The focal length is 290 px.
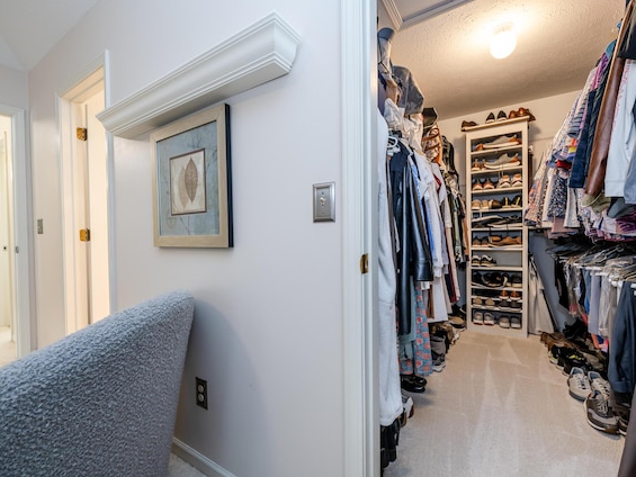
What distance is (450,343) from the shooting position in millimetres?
2600

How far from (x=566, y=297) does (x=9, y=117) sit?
15.2 feet

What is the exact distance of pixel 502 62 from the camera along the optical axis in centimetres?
224

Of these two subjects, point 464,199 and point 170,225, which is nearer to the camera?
point 170,225

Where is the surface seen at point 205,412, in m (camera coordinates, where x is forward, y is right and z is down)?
(1.24, -0.47, 0.73)

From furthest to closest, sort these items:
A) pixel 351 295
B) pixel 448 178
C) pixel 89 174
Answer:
pixel 448 178 > pixel 89 174 > pixel 351 295

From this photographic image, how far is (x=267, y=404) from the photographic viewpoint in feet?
3.40

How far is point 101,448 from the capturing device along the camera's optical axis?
77 cm

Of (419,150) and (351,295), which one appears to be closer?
(351,295)

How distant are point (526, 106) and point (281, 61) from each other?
3132 millimetres

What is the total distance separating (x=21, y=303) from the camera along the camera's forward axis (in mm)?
2370

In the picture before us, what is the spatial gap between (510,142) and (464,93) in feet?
2.20

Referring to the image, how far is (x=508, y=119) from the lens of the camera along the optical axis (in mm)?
2841

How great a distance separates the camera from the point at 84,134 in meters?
2.07

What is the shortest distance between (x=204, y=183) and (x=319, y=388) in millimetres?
865

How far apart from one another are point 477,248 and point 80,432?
10.8ft

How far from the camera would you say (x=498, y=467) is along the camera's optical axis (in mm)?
1273

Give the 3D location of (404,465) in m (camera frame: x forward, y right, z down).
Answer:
(1.31, 0.39, 1.01)

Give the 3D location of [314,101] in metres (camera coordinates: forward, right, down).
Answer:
(0.91, -0.01, -0.42)

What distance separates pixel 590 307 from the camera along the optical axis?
1.56 meters

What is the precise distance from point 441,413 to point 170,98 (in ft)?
6.75

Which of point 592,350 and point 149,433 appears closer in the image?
point 149,433

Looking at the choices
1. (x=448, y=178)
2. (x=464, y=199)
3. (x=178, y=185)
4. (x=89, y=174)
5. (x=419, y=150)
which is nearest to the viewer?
(x=178, y=185)
